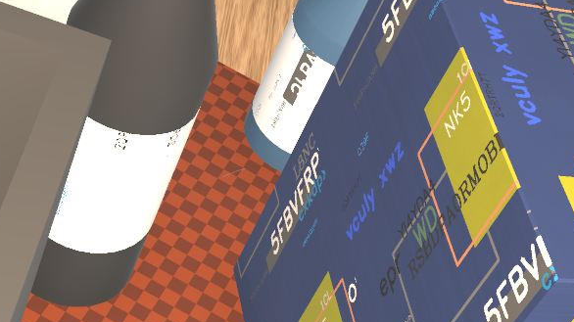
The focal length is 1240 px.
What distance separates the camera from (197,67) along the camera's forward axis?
46.9cm

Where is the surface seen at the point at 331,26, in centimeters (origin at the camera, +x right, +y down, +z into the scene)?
(2.2, -6.5, 59.8)

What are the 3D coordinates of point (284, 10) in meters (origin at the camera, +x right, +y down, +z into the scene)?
(-0.001, -0.092, 0.759)

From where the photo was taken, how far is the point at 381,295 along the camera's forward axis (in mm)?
454

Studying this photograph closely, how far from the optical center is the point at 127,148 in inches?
19.04

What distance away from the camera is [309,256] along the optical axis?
1.699ft

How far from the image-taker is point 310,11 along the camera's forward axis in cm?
60.4

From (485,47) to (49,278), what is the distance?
0.230 meters

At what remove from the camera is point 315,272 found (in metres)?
0.510

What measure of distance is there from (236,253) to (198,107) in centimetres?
13.7

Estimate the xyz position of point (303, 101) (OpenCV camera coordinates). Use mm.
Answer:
(8, -30, 626)

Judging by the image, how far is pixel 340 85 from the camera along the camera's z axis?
0.502 meters

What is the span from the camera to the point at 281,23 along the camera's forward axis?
2.460 ft

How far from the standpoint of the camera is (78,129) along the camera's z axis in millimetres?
393
